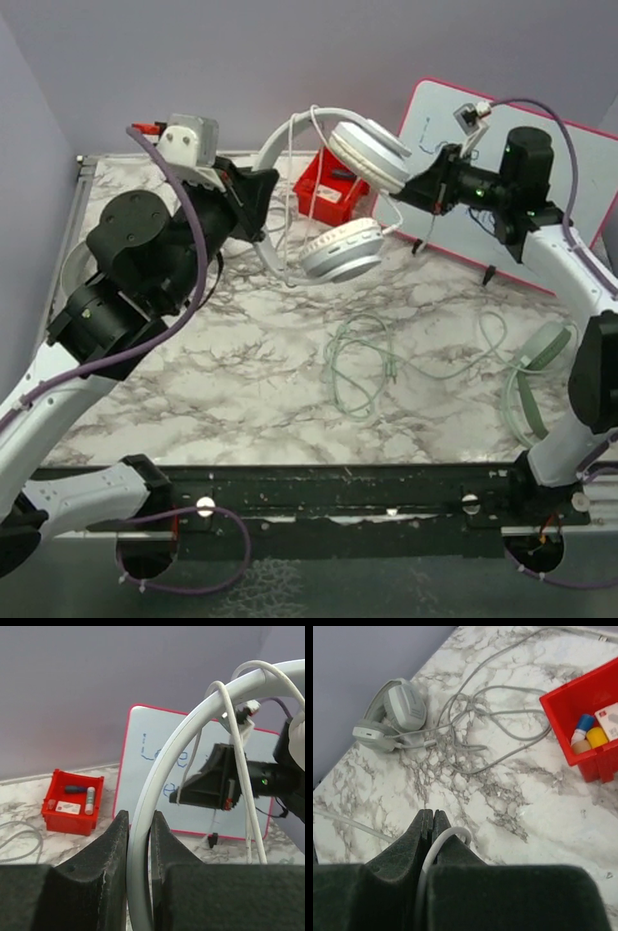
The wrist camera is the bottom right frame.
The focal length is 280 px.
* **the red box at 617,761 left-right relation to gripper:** right
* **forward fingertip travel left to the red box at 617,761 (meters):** 0.14
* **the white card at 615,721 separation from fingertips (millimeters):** 334
